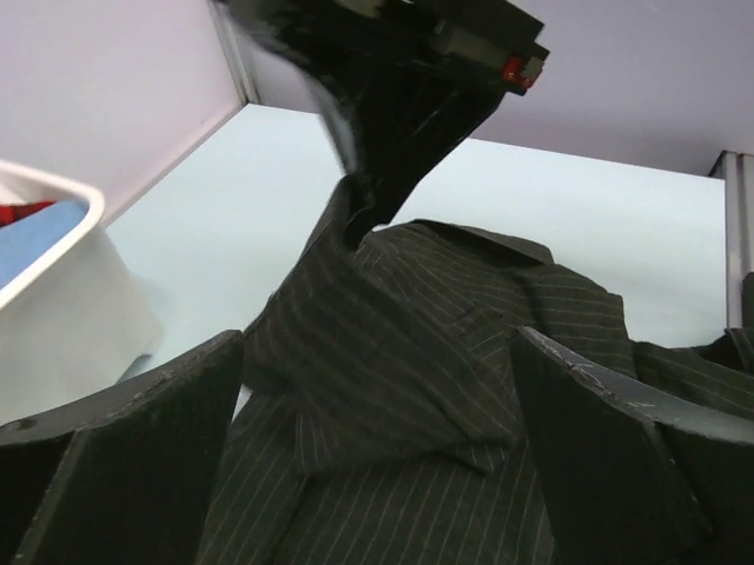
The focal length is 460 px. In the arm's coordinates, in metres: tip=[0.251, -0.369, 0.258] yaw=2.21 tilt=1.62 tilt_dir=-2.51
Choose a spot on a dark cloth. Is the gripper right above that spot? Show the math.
Dark cloth: at (398, 465)
Going straight down, the gripper lands at: (410, 529)
Error right in the picture ~ -0.007 m
Error up in the picture ~ 0.045 m
Picture right, in the arm's axes = (cos(yaw), sin(yaw)) = (cos(2.21), sin(2.21)) = (-0.597, 0.803)
Picture up, in the arm's axes = (-sin(yaw), cos(yaw)) = (-0.803, -0.597)
Move = error right * picture right + error up * picture up = -0.007 * (-0.597, 0.803) + 0.045 * (-0.803, -0.597) = (-0.032, -0.032) m
Target = tip + move = (0.251, -0.369) + (-0.032, -0.032) = (0.219, -0.401) m
Length of the move = sqrt((-0.032)**2 + (-0.032)**2) = 0.045 m
Lined up (within 0.02 m)? 0.045 >= 0.02, so no
